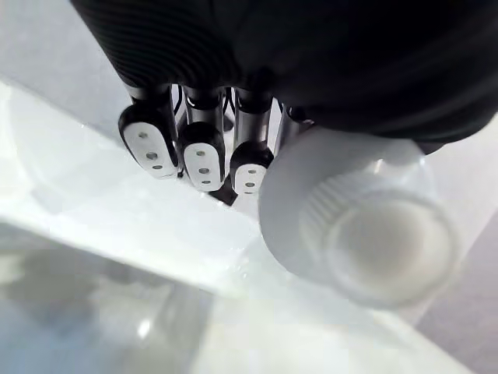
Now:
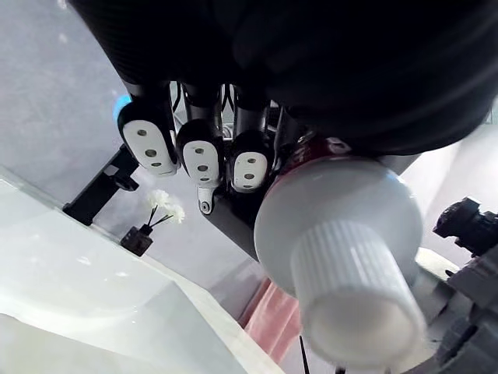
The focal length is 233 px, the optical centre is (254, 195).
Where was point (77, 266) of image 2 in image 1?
[197, 207]
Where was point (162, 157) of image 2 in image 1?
on the gripper
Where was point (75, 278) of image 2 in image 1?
[197, 219]
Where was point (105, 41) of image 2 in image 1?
on the gripper
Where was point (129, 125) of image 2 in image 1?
on the gripper
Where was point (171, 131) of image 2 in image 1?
on the gripper
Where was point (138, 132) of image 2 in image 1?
on the gripper
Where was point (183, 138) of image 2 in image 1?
on the gripper
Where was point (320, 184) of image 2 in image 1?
moved
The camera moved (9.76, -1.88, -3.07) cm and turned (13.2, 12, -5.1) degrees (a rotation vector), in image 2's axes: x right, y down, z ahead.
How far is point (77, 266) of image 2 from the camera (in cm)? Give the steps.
In image 1: (197, 207)
Lens distortion: small
With the camera's turn undone = (197, 207) rotated by (-13.2, -12, 5.1) degrees = (134, 258)
Shift in x = 134 - 77 = 57 px
Pixels from centre = 134 - 254 = -120 px
Depth = (focal length * move right - pixels from centre * move ahead) / shift = (233 * 9.76 - (-120) * (-3.07)) / 57 = (2274.08 - 368.4) / 57 = 1905.68 / 57 = 33.4 cm
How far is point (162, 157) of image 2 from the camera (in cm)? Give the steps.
In image 1: it moves with the camera, so can't triangulate
Depth by eye: about 11.1 cm
